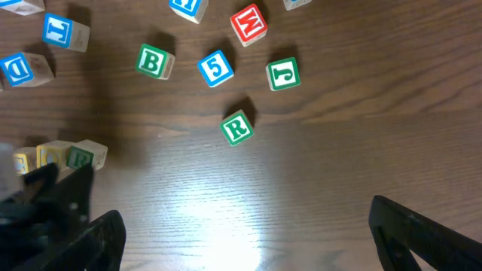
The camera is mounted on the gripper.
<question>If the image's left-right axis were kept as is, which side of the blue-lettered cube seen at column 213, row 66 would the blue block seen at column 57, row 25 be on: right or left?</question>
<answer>left</answer>
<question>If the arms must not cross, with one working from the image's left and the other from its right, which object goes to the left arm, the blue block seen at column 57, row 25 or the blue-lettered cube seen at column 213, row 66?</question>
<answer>the blue block</answer>
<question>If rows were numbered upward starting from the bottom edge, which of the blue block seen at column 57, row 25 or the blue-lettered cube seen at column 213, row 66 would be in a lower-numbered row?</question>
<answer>the blue-lettered cube</answer>
